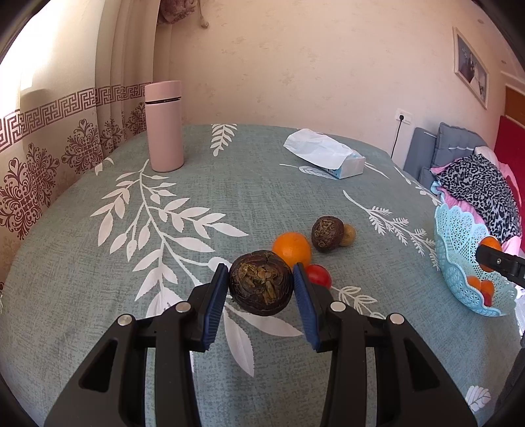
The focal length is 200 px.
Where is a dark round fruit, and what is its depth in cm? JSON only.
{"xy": [261, 279], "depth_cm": 11.1}
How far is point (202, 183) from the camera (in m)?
0.295
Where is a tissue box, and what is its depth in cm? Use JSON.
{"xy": [352, 166], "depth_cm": 36.2}
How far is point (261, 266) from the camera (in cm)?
11.6
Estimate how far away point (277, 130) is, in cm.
50.0
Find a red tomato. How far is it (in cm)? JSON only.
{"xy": [318, 275], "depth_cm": 16.0}
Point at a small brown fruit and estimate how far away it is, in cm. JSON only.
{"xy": [348, 237], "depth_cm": 21.4}
